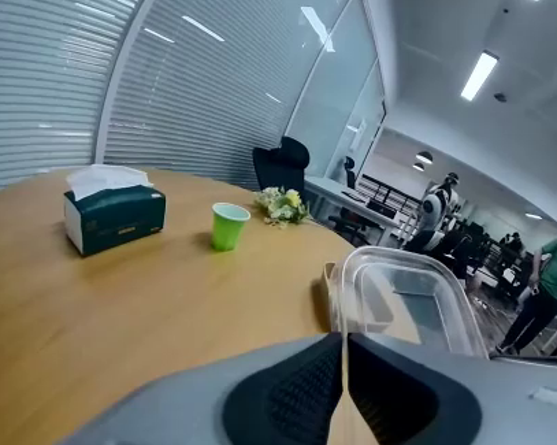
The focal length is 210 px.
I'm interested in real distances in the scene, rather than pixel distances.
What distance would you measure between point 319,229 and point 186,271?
1.625 feet

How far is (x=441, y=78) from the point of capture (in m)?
2.426

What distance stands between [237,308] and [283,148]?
3.574ft

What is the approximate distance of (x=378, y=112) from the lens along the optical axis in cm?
320.2

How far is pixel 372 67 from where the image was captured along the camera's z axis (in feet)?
6.716

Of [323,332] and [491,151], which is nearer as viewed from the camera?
[323,332]

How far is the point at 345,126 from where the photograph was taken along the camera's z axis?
2.327 meters

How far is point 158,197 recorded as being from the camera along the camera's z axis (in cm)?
37.6

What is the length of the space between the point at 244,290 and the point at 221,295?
0.039 metres

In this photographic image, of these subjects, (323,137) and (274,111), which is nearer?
(274,111)

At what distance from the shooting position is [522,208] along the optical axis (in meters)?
2.487

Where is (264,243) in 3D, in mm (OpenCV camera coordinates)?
(-34, 49, 510)

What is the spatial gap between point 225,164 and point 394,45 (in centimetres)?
290.9

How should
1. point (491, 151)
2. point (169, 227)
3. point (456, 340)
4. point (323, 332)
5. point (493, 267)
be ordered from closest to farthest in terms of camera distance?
point (456, 340), point (323, 332), point (169, 227), point (491, 151), point (493, 267)

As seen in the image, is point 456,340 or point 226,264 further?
point 226,264

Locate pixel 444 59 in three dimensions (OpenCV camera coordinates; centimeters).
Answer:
(223.2, -253.8, 198.4)

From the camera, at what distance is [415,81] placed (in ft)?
9.612

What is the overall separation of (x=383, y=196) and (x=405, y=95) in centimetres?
217.9

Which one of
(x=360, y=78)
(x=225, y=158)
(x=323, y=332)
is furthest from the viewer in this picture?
(x=360, y=78)

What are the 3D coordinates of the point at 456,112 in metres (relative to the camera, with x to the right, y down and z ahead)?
(3.220, -2.230, 2.761)

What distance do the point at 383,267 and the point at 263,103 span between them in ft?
4.223

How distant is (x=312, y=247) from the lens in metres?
0.567

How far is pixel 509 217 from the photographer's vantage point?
8.913ft
